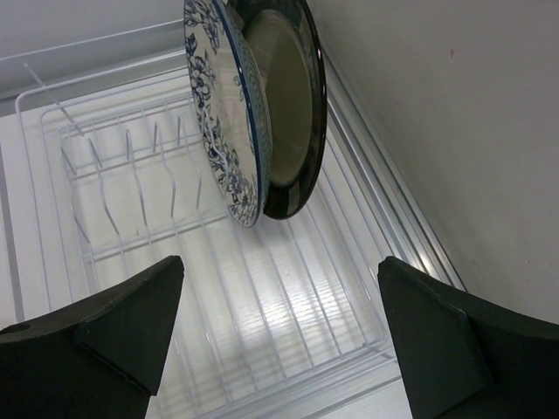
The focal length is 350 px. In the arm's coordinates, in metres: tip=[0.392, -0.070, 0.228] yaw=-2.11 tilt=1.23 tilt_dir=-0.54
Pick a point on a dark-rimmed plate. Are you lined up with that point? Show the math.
Dark-rimmed plate: pixel (293, 114)
Where the gripper would land if lowered straight down: (276, 315)
Gap right in the picture ≈ 0.013 m
Gap up in the picture ≈ 0.152 m
Picture right, in the arm's axes = (cos(yaw), sin(yaw)) = (cos(-2.11), sin(-2.11)) = (-0.513, -0.858)
Picture up, in the arm's axes = (-sin(yaw), cos(yaw)) = (0.858, -0.513)
Move = gap right · picture right + gap up · picture up = 0.013 · (-0.513, -0.858) + 0.152 · (0.858, -0.513) = (0.124, -0.089) m
Goal = tip + move = (0.392, -0.070) + (0.124, -0.089) = (0.516, -0.159) m
Distance to move = √(0.124² + (-0.089)²) = 0.153 m
Lined up (within 0.02 m)? 0.153 ≥ 0.02, so no
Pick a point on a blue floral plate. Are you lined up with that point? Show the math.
Blue floral plate: pixel (219, 114)
Where the gripper would land if lowered straight down: (276, 315)
Gap right in the picture ≈ -0.064 m
Gap up in the picture ≈ 0.204 m
Picture right, in the arm's axes = (cos(yaw), sin(yaw)) = (cos(-2.11), sin(-2.11)) = (-0.513, -0.858)
Picture up, in the arm's axes = (-sin(yaw), cos(yaw)) = (0.858, -0.513)
Move = gap right · picture right + gap up · picture up = -0.064 · (-0.513, -0.858) + 0.204 · (0.858, -0.513) = (0.208, -0.050) m
Goal = tip + move = (0.392, -0.070) + (0.208, -0.050) = (0.600, -0.120) m
Distance to move = √(0.208² + (-0.050)²) = 0.214 m
Lined up (within 0.02 m)? 0.214 ≥ 0.02, so no
